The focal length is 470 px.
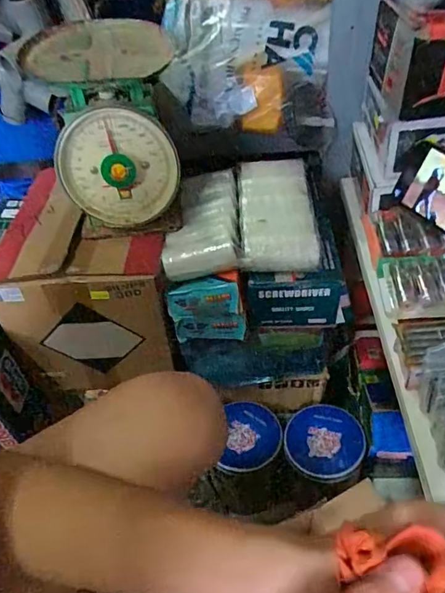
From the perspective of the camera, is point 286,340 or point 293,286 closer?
point 293,286

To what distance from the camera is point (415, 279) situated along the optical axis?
516mm

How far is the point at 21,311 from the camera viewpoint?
588 mm

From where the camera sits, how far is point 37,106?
72.5 centimetres

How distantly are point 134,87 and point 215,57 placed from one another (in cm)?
21.9

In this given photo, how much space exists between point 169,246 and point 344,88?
1.187 feet

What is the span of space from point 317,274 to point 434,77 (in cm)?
24.3

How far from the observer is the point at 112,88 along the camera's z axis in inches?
21.82

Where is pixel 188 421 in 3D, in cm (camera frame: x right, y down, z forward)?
(-2.9, 10.8, 39.8)

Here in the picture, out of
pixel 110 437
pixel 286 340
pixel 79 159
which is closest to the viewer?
pixel 110 437

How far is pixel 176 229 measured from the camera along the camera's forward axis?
2.038 ft

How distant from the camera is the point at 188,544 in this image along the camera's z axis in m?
0.276

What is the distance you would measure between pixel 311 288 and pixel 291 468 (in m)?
0.262

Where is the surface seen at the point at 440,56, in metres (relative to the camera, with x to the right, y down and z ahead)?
(0.223, -0.242, 0.488)

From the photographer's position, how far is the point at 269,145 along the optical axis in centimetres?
75.8

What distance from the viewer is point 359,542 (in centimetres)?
22.3

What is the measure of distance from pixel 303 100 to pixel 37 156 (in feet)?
1.559

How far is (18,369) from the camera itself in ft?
2.123

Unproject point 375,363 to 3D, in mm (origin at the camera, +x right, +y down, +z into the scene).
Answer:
(262, 117, 790)

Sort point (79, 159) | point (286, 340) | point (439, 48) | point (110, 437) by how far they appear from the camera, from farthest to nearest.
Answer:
point (286, 340) > point (79, 159) > point (439, 48) > point (110, 437)

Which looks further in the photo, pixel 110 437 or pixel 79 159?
pixel 79 159

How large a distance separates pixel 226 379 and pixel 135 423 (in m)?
0.301
